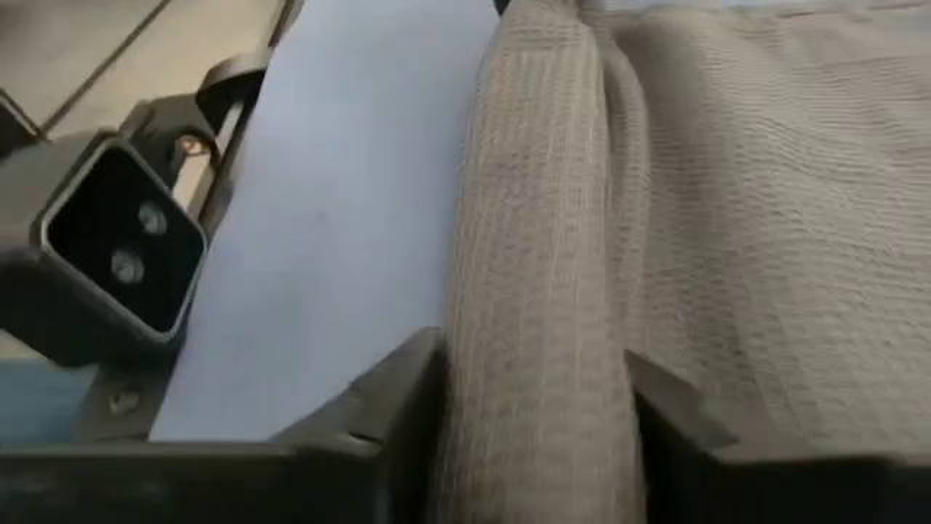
(1) How distant is the cloth at [693, 230] from the gripper fingertips? (in millimeters) Answer in a sentence.
Solution: The distance separating the cloth at [693, 230] from the fingertips is 68 millimeters.
